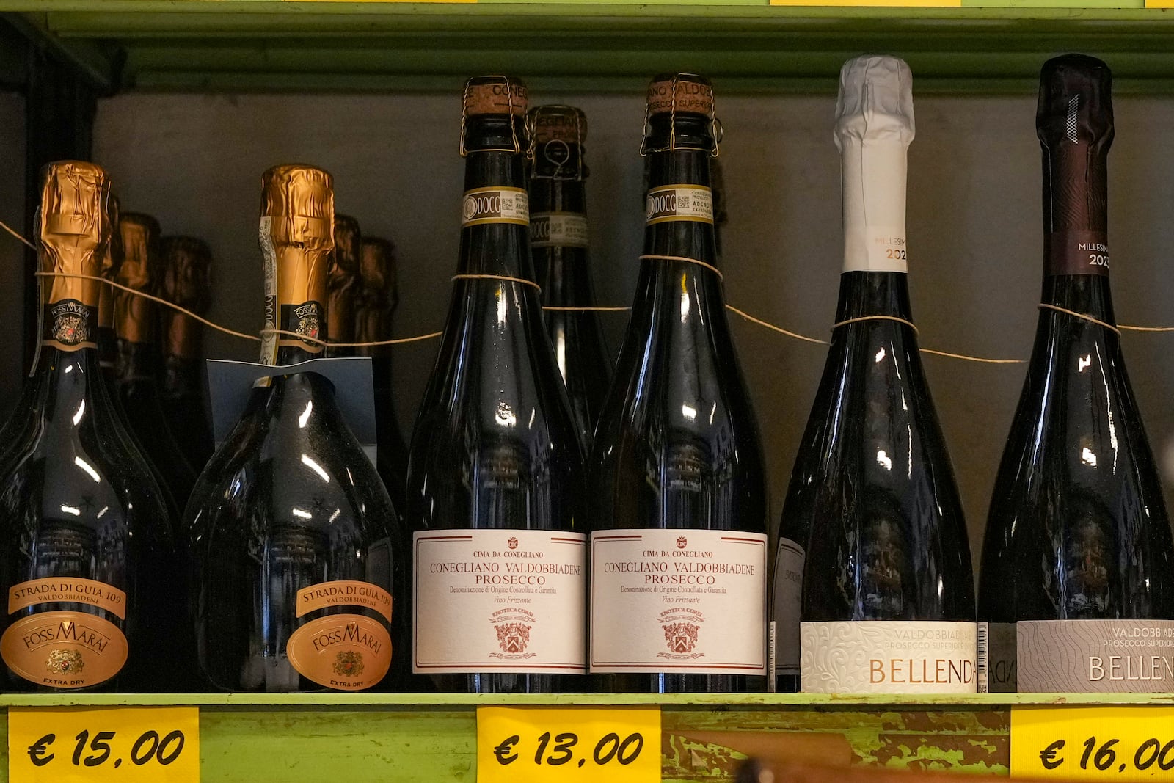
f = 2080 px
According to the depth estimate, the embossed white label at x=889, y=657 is 98.4 cm from the camera.
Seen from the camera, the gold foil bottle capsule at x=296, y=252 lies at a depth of 104.7 cm.
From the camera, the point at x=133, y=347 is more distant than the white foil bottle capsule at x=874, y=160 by 16.5 cm.
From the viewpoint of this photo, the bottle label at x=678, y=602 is 98.4 cm away.
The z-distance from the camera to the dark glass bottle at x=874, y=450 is 112.3 cm.
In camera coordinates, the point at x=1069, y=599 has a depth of 109.1 cm.
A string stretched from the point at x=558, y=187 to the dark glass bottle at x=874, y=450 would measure 24.3 cm.
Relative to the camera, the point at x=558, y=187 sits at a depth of 120.7 cm.
